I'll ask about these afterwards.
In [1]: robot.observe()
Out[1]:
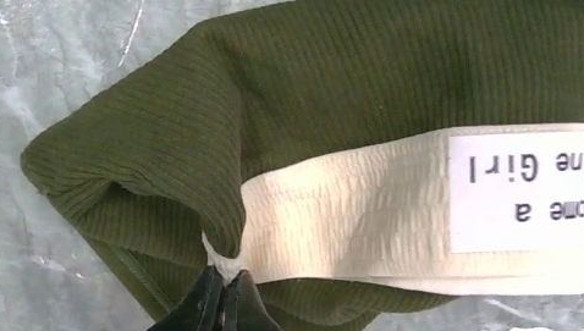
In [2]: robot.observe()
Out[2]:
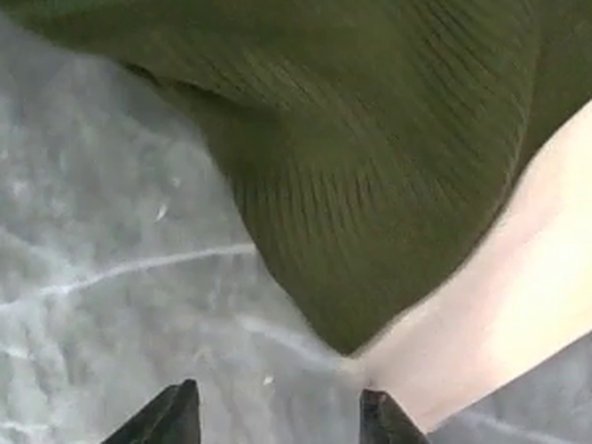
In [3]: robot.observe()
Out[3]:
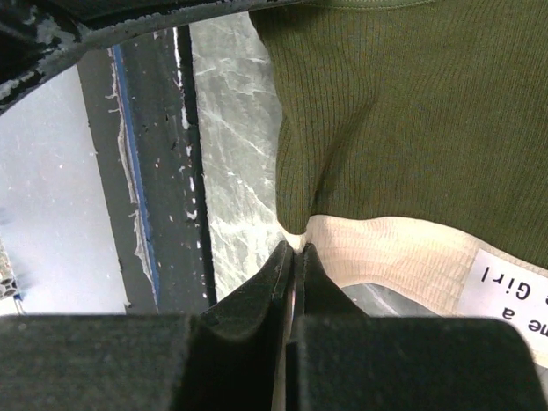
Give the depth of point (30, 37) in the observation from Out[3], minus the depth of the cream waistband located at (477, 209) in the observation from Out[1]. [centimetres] -5.3 cm.
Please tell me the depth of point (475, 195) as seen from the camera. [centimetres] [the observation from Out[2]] 15.2 cm.
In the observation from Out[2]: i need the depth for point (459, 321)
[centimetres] 17.3 cm.
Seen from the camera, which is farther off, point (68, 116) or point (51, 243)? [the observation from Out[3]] Point (51, 243).
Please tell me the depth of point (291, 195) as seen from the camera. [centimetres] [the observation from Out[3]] 14.6 cm.
